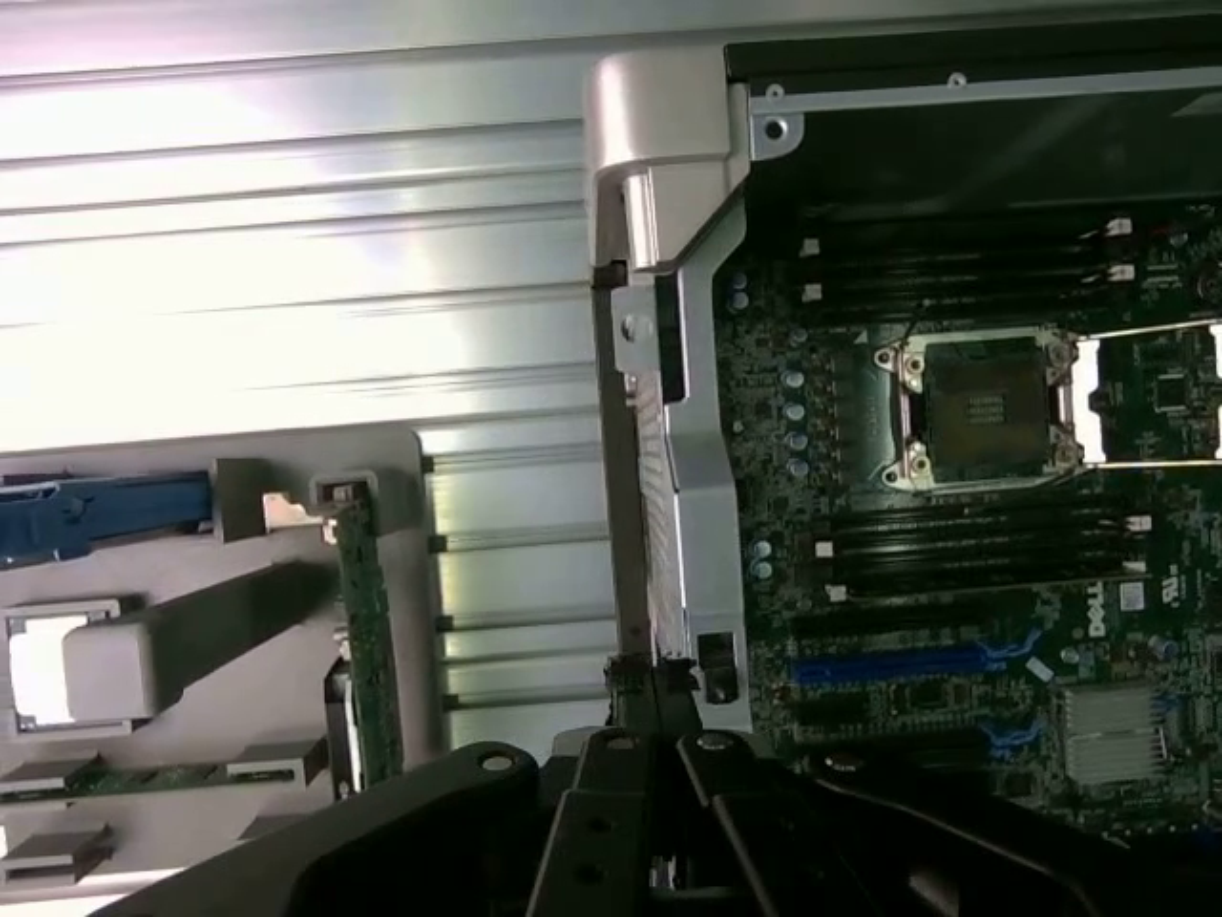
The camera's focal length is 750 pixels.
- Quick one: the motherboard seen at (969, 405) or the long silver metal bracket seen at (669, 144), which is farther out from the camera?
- The motherboard lies farther out.
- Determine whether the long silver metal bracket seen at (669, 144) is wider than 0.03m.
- yes
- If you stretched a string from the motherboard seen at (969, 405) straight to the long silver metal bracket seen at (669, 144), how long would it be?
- Estimated: 22cm.
